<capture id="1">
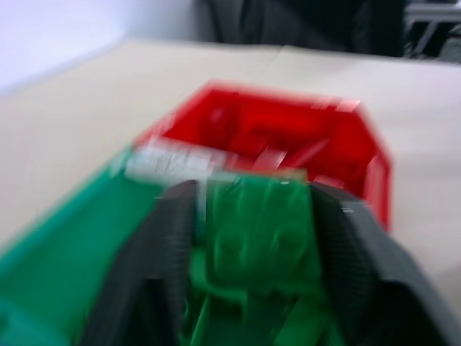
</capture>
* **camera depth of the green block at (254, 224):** 3.3 inches
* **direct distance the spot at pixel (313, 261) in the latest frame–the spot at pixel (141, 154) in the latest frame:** 6.3 inches
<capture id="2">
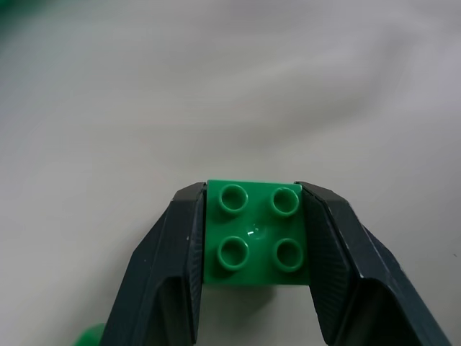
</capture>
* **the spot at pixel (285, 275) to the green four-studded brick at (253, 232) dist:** 0.6 inches
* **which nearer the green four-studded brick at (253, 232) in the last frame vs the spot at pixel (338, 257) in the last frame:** the spot at pixel (338, 257) in the last frame
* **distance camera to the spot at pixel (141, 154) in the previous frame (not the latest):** 8.2 inches
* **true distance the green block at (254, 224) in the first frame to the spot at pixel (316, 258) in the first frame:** 0.8 inches
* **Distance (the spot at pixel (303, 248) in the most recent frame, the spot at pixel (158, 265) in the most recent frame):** 1.7 inches
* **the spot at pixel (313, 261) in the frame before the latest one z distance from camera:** 3.2 inches
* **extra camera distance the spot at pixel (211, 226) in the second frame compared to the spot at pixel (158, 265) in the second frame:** 0.9 inches
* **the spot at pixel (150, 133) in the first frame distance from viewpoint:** 9.4 inches
